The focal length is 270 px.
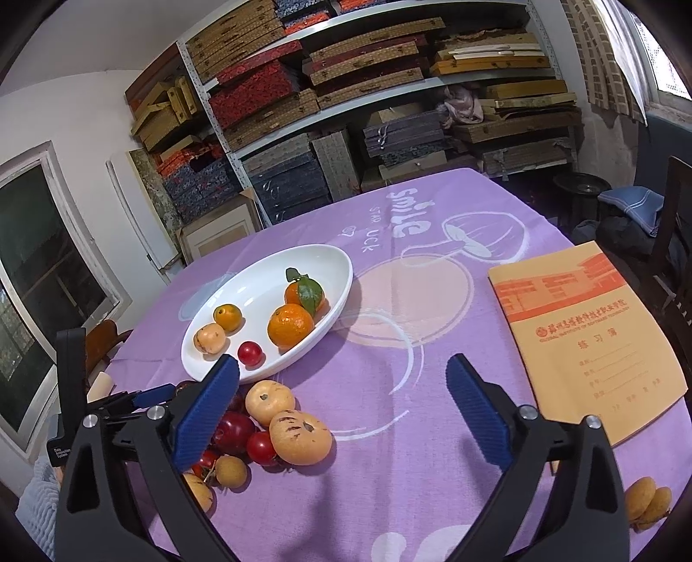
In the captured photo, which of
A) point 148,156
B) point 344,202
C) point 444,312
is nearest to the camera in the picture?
point 444,312

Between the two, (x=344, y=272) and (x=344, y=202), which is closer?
(x=344, y=272)

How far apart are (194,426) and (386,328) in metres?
0.212

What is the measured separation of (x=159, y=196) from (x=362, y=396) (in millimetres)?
1857

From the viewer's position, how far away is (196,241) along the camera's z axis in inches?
58.06

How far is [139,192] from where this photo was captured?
125.0 centimetres

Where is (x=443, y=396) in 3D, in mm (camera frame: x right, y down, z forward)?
(76, 84, 177)

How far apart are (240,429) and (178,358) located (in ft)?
0.837

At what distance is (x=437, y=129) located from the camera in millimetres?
1088

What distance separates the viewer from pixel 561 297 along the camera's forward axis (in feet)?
0.602

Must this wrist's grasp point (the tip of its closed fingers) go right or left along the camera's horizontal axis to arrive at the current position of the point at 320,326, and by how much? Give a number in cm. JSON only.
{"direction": "left", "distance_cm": 2.1}

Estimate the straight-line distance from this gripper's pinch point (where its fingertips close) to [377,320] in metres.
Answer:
0.146

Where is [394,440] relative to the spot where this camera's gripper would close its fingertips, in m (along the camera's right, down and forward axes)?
(0.036, 0.074, 0.034)

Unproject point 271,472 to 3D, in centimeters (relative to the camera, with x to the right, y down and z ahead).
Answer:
(-5.7, 15.1, 16.9)

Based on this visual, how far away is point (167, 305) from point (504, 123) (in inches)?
57.83

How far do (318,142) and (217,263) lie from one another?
2.920 ft

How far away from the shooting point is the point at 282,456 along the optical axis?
152mm

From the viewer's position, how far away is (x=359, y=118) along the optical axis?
1220 millimetres

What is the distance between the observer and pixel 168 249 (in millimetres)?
1472

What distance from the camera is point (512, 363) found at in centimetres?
17.1

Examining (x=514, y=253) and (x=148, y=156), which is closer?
(x=514, y=253)

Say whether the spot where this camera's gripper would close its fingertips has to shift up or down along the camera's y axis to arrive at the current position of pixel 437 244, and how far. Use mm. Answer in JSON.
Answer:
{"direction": "up", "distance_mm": 92}

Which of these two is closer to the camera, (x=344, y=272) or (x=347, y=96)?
(x=344, y=272)

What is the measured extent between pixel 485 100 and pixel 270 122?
108.6cm

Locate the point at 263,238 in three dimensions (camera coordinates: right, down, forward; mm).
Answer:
(-209, -122, 673)

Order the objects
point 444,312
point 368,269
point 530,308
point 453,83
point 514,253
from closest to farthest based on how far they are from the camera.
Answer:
point 530,308 < point 444,312 < point 514,253 < point 368,269 < point 453,83

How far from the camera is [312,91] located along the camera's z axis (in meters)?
1.032
